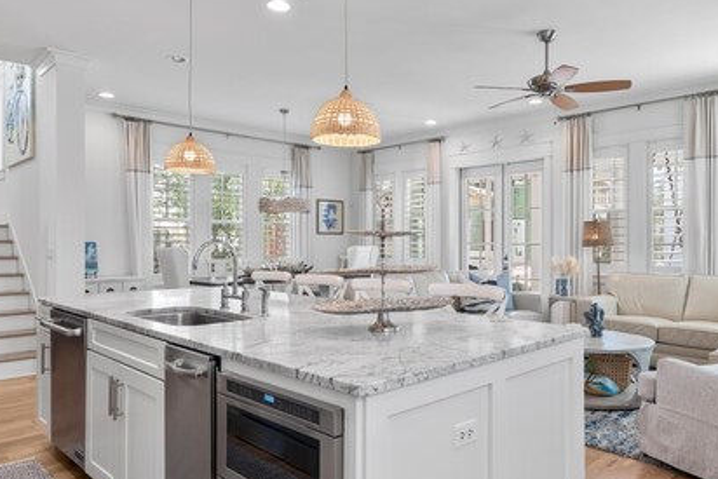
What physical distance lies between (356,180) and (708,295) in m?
5.89

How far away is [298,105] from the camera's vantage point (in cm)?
702

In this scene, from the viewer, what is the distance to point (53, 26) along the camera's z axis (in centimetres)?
448

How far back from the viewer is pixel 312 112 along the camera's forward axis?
7418 mm

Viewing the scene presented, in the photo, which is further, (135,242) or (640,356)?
(135,242)

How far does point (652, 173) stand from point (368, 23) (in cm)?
395

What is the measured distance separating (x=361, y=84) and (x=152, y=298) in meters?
3.51

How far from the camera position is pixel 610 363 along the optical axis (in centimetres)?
420

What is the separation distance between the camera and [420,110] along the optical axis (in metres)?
7.21

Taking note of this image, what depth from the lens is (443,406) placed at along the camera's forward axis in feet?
5.56

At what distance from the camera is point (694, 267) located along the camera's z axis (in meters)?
5.77

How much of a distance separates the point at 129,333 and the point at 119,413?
1.25 ft

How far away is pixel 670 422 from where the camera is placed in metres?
3.04

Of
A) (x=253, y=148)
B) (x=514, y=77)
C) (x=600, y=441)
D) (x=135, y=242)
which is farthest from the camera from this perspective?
(x=253, y=148)

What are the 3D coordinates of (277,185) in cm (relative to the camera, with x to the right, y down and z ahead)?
(-126, -86, 889)

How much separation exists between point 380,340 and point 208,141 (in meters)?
6.62

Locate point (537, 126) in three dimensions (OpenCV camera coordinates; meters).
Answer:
(2.39, -1.52, 7.27)

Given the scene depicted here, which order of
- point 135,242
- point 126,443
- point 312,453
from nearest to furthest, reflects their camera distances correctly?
1. point 312,453
2. point 126,443
3. point 135,242

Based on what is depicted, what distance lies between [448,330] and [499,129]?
236 inches

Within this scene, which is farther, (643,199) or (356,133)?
(643,199)

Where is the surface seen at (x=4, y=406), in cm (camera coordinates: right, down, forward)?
(-268, 126, 446)

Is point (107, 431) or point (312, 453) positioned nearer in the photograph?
point (312, 453)

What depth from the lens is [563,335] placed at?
2.16m
